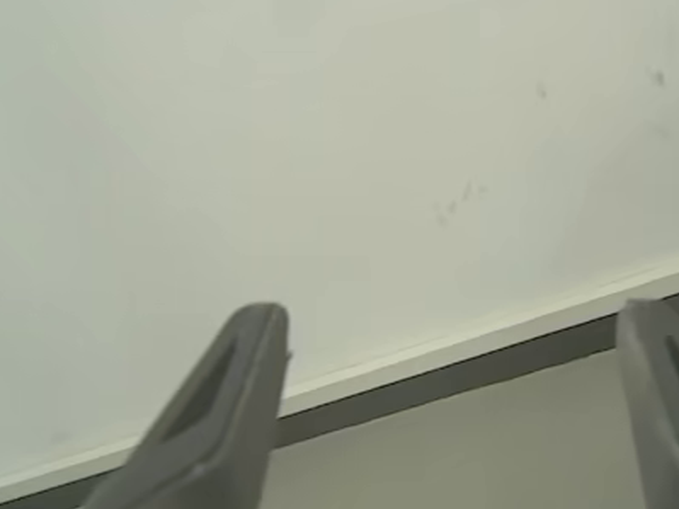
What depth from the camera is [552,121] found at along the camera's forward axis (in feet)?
2.100

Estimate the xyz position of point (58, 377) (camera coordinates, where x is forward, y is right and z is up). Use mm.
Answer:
(860, -266, -119)

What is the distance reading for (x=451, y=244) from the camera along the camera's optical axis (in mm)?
713

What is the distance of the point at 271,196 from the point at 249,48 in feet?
0.406

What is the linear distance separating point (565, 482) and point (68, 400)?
498 millimetres

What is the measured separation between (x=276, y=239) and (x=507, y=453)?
274 mm

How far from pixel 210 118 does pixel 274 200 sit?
0.082 m

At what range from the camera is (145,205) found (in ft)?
2.418

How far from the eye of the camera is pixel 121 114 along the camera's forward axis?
2.284 feet

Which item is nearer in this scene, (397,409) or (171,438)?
(171,438)

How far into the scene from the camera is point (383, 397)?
32.12 inches

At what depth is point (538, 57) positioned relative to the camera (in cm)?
61.6

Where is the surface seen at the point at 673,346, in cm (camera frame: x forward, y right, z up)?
(9.5, 4.0, -1.1)

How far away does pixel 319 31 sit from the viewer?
0.633 m

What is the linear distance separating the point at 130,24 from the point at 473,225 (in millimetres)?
302

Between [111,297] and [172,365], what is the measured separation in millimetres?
88

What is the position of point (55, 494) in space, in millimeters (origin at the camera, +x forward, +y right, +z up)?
(939, -298, -257)

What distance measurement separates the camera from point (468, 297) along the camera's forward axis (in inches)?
29.13

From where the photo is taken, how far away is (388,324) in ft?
2.526

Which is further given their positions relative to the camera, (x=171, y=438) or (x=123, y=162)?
(x=123, y=162)
